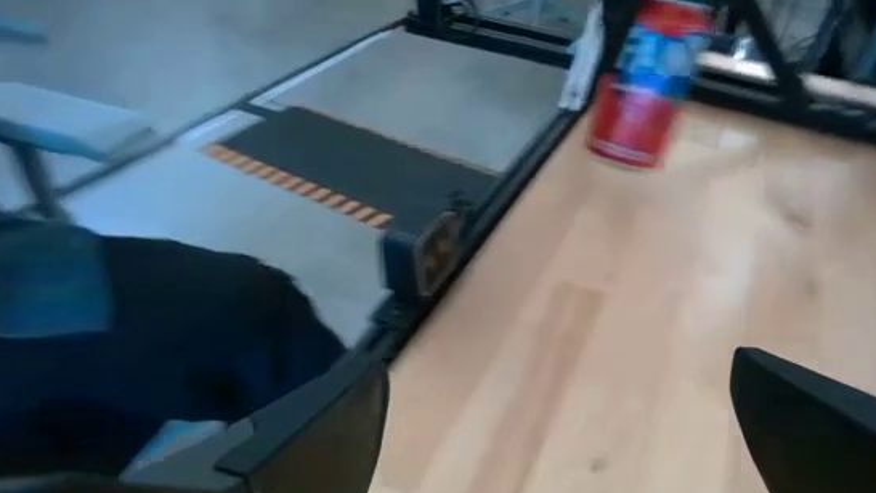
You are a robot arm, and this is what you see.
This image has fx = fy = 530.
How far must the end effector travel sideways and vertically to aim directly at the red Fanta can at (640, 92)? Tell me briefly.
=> Translate 9.5 centimetres to the right and 5.8 centimetres up.
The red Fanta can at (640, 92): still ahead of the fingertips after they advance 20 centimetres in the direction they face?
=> yes
